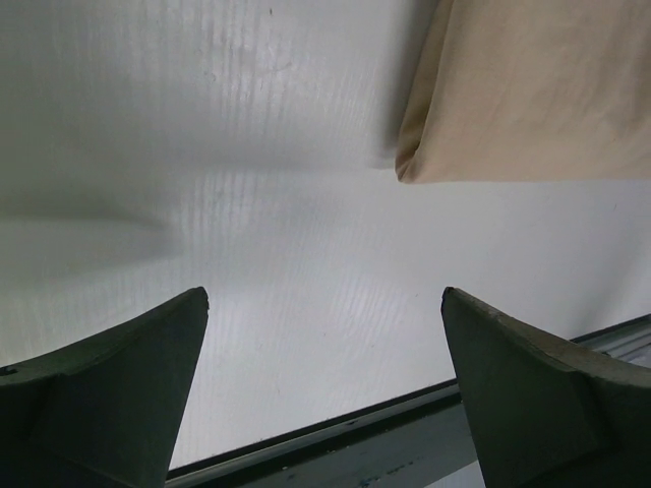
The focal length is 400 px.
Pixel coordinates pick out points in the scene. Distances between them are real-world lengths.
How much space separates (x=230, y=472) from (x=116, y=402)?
0.206 metres

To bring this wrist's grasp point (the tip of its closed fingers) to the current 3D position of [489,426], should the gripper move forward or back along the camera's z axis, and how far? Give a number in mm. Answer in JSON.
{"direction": "back", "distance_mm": 43}

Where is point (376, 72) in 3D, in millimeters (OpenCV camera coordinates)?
(23, -78, 172)

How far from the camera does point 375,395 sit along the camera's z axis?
302 millimetres

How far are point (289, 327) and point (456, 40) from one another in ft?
0.521

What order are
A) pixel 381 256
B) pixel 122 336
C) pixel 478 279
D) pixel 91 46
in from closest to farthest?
1. pixel 122 336
2. pixel 91 46
3. pixel 381 256
4. pixel 478 279

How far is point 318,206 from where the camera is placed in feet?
0.627

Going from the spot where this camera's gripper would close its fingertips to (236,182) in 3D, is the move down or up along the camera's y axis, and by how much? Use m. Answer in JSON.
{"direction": "up", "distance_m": 0.046}

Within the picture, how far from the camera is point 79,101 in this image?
125 millimetres

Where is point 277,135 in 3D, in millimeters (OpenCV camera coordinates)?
(-19, -48, 163)

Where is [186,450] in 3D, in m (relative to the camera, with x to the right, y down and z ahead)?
(-0.079, 0.115, 0.228)

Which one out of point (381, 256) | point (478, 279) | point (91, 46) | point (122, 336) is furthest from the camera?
point (478, 279)

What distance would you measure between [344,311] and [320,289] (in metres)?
0.027

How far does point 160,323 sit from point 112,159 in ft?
0.217

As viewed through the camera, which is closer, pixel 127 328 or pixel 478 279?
pixel 127 328

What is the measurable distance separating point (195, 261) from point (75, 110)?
72 millimetres

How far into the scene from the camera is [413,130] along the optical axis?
0.587ft

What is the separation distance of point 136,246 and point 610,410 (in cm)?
15.5

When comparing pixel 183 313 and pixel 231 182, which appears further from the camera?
pixel 231 182

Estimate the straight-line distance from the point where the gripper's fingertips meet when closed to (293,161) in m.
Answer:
0.062

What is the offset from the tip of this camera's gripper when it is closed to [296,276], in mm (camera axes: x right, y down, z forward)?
(-13, -5, 56)

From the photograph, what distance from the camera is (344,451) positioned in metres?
0.316

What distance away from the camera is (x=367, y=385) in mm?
289

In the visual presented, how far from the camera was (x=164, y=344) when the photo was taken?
0.111m

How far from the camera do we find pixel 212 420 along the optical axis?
226 millimetres

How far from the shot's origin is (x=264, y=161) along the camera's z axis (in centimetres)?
16.6

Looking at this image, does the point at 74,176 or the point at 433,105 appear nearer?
the point at 74,176
